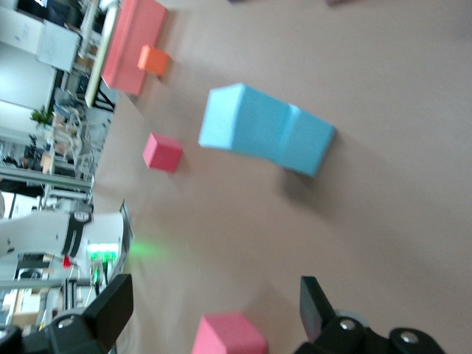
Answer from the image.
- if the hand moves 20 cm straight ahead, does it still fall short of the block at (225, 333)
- Nope
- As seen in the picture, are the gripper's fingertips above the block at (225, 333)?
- Yep.
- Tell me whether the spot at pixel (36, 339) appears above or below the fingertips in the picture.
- In the picture, the spot at pixel (36, 339) is below the fingertips.
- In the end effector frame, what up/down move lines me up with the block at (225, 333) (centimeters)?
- To bring the jaws onto the block at (225, 333) vertically in the wrist view, the gripper should travel 12.8 cm down.
